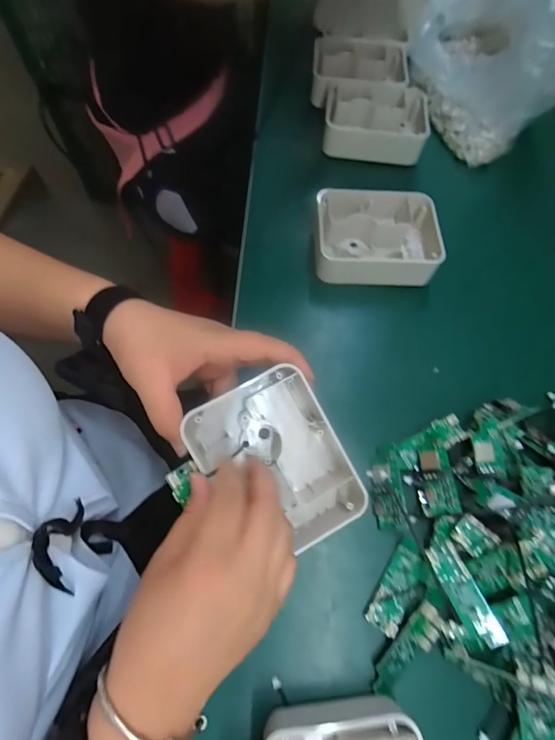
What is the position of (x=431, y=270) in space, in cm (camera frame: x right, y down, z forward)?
(15.7, -10.1, 39.8)

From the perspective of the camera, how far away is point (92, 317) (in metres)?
0.297

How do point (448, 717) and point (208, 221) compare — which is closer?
point (448, 717)

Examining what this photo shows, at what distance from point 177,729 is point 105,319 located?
10.17 inches

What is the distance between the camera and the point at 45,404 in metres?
0.260

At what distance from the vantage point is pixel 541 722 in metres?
0.259

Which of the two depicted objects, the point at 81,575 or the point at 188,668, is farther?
the point at 81,575

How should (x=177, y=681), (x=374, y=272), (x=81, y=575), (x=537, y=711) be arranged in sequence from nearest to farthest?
(x=177, y=681), (x=81, y=575), (x=537, y=711), (x=374, y=272)

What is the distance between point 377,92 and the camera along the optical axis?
499mm

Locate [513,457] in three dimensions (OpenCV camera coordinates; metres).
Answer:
(0.207, 0.077, 0.342)

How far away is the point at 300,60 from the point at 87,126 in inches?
41.55

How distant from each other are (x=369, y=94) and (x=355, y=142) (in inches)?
2.86

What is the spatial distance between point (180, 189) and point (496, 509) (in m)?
0.667

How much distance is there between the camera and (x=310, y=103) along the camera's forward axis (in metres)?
0.528

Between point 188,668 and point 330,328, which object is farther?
point 330,328

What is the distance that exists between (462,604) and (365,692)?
0.094 metres

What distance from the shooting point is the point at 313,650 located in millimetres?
290

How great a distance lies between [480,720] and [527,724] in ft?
0.095

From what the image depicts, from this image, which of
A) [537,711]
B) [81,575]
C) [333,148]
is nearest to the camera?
[81,575]

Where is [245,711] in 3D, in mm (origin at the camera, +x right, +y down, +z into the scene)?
(-24, 256, 292)

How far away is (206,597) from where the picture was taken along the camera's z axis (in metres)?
0.208

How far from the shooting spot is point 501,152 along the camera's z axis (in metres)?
0.500

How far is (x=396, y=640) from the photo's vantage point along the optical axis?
282 millimetres
